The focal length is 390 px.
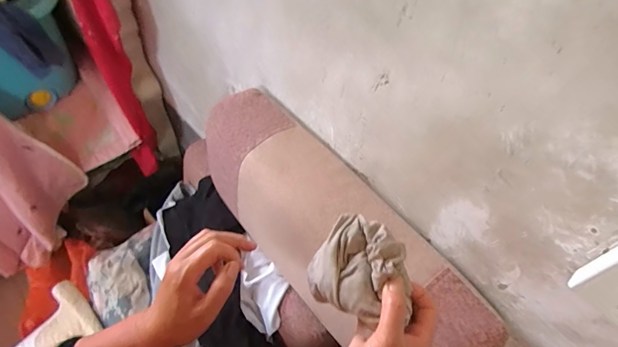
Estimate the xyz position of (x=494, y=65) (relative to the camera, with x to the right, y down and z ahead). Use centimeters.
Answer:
(16.0, -9.4, 35.9)

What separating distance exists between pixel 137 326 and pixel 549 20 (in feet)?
1.50

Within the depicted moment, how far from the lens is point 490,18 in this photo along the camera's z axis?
1.116ft

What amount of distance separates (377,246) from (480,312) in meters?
0.22

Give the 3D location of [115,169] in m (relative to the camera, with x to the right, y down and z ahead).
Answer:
(-0.719, -0.014, 1.395)

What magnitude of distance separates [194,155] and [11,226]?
0.78 meters

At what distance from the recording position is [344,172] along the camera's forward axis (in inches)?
23.41

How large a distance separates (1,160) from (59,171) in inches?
6.21

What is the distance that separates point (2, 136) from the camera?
103.9cm

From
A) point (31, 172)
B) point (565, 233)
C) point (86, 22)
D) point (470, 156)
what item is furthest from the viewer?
point (31, 172)

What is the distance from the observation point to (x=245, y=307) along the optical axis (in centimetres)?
74.2

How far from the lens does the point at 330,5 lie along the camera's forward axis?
48.0 cm

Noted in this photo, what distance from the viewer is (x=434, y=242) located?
0.57 metres

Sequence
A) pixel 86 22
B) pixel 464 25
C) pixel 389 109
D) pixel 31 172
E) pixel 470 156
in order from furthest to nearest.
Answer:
pixel 31 172 → pixel 86 22 → pixel 389 109 → pixel 470 156 → pixel 464 25

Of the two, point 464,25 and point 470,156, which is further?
point 470,156

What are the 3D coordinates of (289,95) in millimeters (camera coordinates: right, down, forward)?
(-35, -130, 658)

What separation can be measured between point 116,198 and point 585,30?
1.44 metres

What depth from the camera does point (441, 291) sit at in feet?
1.68

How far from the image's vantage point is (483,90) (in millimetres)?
382

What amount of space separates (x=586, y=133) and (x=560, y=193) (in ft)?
0.22

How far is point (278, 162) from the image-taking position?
0.60 metres

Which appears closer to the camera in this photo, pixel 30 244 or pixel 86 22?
pixel 86 22
